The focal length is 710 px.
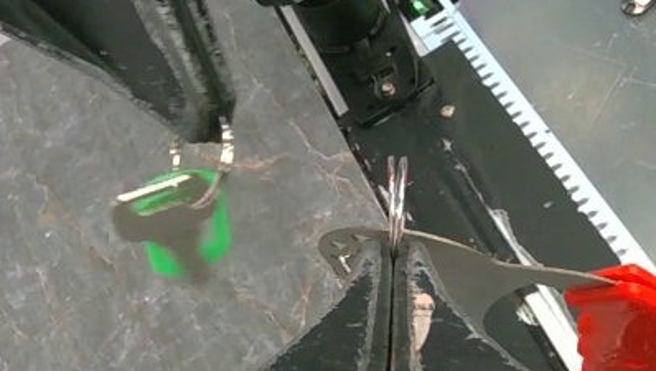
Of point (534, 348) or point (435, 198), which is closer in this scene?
point (534, 348)

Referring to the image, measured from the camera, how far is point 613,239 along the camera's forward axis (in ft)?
1.45

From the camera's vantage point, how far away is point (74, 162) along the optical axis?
2.213 feet

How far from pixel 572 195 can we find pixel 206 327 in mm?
279

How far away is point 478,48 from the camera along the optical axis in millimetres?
556

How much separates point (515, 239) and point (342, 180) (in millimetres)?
146

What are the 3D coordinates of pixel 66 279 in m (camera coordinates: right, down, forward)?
(-0.212, 0.077, 0.611)

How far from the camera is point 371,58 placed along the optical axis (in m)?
0.57

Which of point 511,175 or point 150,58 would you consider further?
point 511,175

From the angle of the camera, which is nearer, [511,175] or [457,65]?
[511,175]

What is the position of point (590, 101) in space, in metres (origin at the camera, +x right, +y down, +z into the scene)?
(0.189, -0.060, 0.494)

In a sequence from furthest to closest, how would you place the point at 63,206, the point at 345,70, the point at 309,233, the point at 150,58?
the point at 63,206, the point at 345,70, the point at 309,233, the point at 150,58

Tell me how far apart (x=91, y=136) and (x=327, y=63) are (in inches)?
9.48

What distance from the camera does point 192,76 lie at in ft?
0.53

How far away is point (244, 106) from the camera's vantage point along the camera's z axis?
24.64 inches

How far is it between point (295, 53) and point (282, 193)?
0.14 m

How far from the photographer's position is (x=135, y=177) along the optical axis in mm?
634

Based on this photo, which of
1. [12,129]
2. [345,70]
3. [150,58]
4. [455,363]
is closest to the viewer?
[455,363]

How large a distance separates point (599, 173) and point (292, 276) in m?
0.23

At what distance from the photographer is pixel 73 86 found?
2.385 feet

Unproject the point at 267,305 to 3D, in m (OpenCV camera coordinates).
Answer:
(-0.042, 0.087, 0.524)

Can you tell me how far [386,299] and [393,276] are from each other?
13 millimetres

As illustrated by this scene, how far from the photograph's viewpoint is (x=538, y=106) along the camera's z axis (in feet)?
1.67
